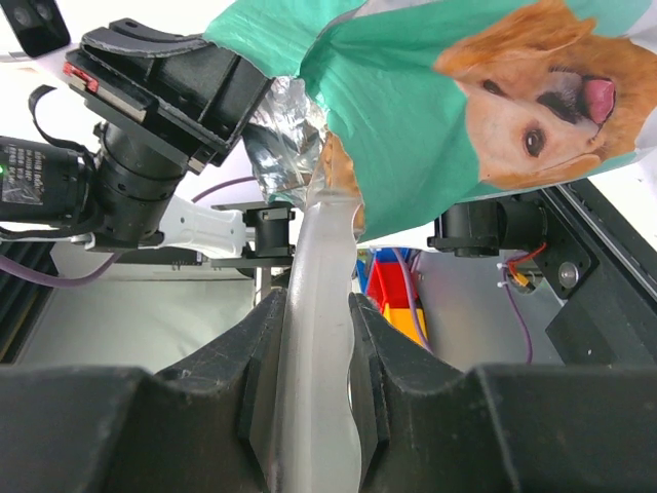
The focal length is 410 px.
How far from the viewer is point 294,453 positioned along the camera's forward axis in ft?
0.331

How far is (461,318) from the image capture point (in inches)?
28.50

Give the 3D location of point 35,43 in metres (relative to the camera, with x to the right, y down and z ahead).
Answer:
(-0.169, -0.117, 0.233)

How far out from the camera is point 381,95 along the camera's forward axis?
16.8 centimetres

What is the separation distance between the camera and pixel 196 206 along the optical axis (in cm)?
46.9

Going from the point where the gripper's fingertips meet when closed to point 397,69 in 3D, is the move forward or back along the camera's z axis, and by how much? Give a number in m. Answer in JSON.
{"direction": "forward", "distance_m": 0.022}

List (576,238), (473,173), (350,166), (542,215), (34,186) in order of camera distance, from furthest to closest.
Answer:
(542,215)
(576,238)
(34,186)
(473,173)
(350,166)

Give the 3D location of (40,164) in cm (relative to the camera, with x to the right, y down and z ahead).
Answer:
(-18.6, -5.2, 26.1)

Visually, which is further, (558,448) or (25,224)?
(25,224)

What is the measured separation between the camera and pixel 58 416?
0.030m

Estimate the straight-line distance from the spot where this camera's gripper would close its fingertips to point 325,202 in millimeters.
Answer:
35

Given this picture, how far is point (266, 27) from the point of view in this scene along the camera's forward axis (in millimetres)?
186

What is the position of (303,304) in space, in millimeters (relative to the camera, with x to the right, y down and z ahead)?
(-7, 19, 126)

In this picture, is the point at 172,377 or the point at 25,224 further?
the point at 25,224

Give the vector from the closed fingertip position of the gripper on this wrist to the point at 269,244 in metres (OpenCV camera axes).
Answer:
(-0.075, -0.019, 0.405)

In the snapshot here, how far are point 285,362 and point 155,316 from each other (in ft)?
10.912

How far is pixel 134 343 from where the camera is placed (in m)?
2.961

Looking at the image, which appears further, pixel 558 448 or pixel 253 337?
pixel 253 337

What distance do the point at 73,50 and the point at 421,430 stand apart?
273 mm

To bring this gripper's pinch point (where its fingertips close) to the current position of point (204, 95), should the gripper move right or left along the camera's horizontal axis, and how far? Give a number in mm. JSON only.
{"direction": "left", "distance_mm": 71}

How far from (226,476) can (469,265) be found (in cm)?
68.8

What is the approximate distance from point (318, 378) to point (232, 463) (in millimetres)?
51

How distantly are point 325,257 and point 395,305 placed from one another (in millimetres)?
770

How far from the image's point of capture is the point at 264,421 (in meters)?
0.082

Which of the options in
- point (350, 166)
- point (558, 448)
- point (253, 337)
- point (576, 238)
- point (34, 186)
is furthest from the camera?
point (576, 238)

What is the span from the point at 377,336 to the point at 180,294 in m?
3.426

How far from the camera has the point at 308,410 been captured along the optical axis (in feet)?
0.348
